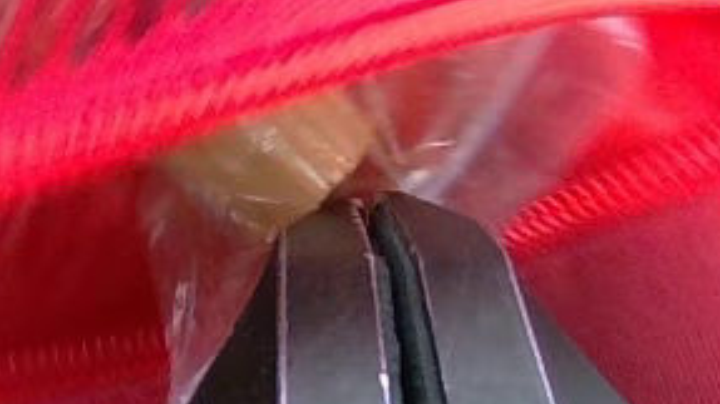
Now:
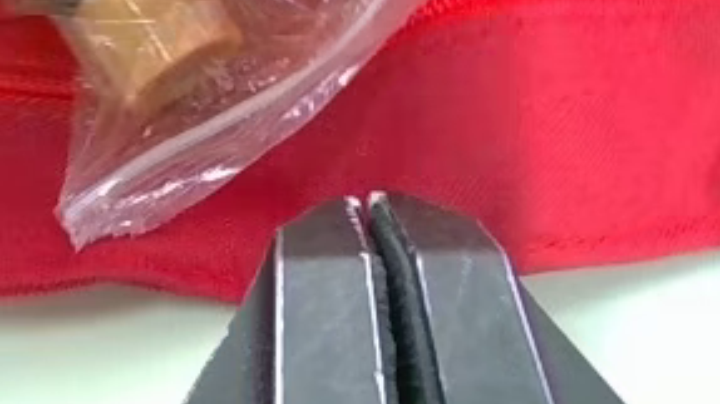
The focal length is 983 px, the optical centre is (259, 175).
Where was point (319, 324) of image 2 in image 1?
moved
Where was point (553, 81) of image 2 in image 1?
out of view
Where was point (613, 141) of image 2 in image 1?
out of view
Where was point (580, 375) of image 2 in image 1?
on the gripper
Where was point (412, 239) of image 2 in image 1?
on the gripper
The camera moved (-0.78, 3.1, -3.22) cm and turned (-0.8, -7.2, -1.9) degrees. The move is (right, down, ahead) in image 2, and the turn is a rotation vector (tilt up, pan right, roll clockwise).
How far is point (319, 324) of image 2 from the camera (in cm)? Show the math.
In image 1: it moved, so can't triangulate
Depth ≈ 6.9 cm
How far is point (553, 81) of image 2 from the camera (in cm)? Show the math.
In image 1: out of view, so can't triangulate
Depth ≈ 10.8 cm
